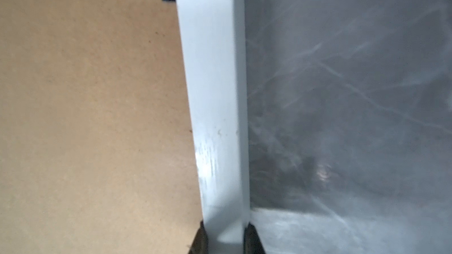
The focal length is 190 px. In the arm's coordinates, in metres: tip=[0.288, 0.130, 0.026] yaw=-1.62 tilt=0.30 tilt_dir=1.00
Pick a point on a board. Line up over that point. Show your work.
Board: pixel (57, 110)
Going straight down, the gripper lands at: (229, 212)
Offset right in the image ≈ -0.100 m
Offset up in the image ≈ 0.051 m
Image right, in the arm's axes = (cos(yaw), sin(yaw)) = (cos(-1.62), sin(-1.62)) = (-0.049, -0.999)
Image up, in the arm's axes = (-sin(yaw), cos(yaw)) = (0.999, -0.049)
Move = offset right × image right + offset up × image up = -0.100 × (-0.049, -0.999) + 0.051 × (0.999, -0.049) = (0.056, 0.097) m
Goal = tip + move = (0.288, 0.130) + (0.056, 0.097) = (0.344, 0.227) m
Distance to move = √(0.056² + 0.097²) = 0.112 m
Lined up before moving (within 0.02 m)? 0.112 ≥ 0.02, so no
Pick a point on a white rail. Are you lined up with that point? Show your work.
White rail: pixel (214, 80)
Going straight down, the gripper lands at: (229, 212)
Offset right in the image ≈ 0.000 m
Offset up in the image ≈ 0.071 m
Image right, in the arm's axes = (cos(yaw), sin(yaw)) = (cos(-1.62), sin(-1.62)) = (-0.049, -0.999)
Image up, in the arm's axes = (-sin(yaw), cos(yaw)) = (0.999, -0.049)
Move = offset right × image right + offset up × image up = 0.000 × (-0.049, -0.999) + 0.071 × (0.999, -0.049) = (0.071, -0.003) m
Goal = tip + move = (0.288, 0.130) + (0.071, -0.003) = (0.359, 0.127) m
Distance to move = √(0.071² + (-0.003)²) = 0.071 m
Lined up (within 0.02 m)? 0.071 ≥ 0.02, so no
